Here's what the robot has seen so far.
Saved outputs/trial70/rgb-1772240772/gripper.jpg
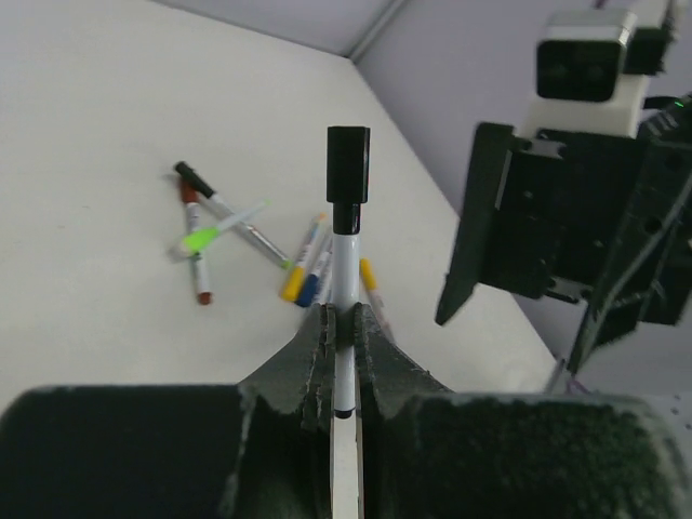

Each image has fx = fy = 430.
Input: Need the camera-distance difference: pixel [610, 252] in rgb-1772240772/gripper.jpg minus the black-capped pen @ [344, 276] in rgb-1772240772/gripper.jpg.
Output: 5.7 centimeters.
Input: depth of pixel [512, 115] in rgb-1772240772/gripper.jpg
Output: 73.7 centimeters.
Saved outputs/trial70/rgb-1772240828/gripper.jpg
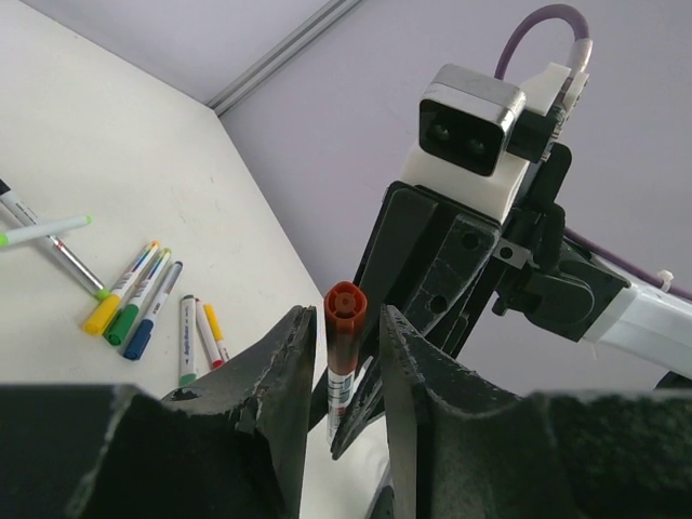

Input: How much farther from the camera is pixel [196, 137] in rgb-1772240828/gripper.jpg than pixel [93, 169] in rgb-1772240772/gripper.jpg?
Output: 33.9 centimeters.
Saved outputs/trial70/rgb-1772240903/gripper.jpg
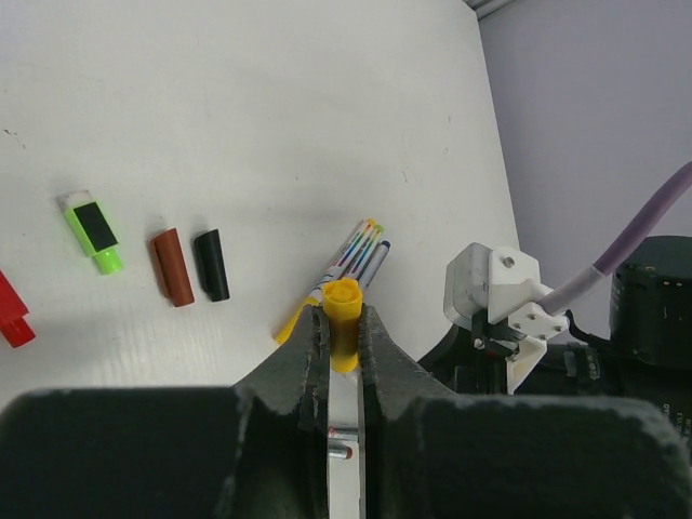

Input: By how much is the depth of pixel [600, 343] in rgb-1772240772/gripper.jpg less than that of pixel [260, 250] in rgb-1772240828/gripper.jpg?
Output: 44.5 centimeters.
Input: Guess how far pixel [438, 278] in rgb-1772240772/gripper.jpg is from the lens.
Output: 62.0 centimeters.
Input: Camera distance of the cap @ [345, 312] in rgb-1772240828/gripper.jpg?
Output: 12.3 centimeters.
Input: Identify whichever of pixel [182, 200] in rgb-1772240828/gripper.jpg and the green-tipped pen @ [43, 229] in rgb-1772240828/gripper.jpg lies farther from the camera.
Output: Pixel [182, 200] in rgb-1772240828/gripper.jpg.
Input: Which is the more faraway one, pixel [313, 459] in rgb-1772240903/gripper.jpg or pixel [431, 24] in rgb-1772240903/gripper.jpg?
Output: Pixel [431, 24] in rgb-1772240903/gripper.jpg.
